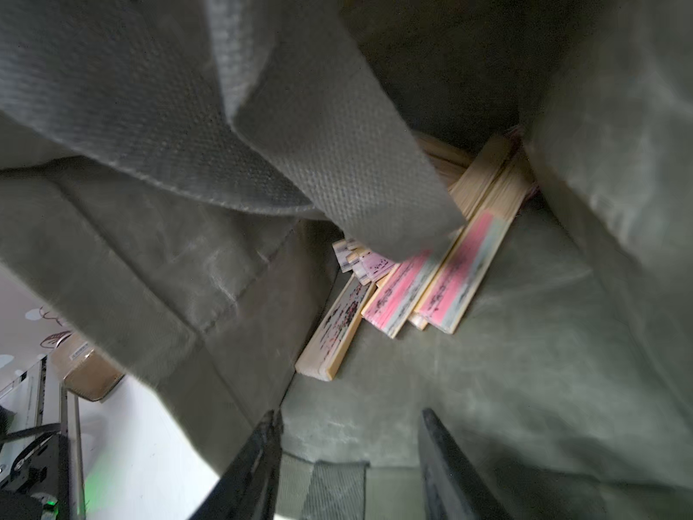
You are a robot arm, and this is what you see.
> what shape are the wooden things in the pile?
they're long, narrow and flat, like thin rectangular bars.
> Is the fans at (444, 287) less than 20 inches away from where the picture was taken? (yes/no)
Yes.
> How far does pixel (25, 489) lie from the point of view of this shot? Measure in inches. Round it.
11
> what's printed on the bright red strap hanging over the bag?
the strap is grey, not red, and looks plain
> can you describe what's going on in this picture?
the camera is looking down into an open fabric bag with a dull grey-green colour, and a wide strap hangs across the top. inside is a small pile of slim wooden items that look like closed folding fans, some with pink and pale blue printing. two dark gripper fingers show at the bottom, and a white surface with some equipment is visible at the lower left.
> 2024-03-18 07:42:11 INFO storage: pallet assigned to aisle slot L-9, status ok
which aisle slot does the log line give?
L-9
